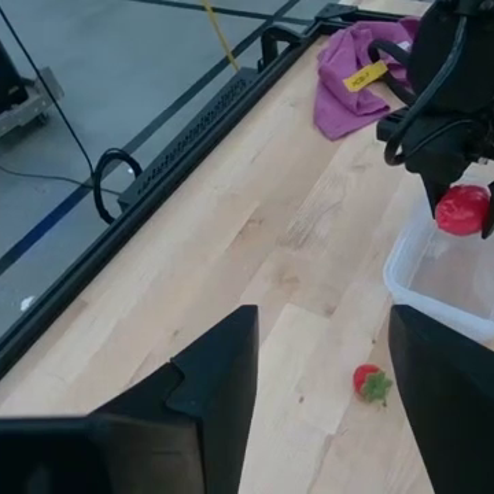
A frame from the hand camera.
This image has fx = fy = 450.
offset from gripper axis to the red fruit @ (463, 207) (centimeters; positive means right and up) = 14.6, -4.4
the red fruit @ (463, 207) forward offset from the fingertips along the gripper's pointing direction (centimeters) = 29.1
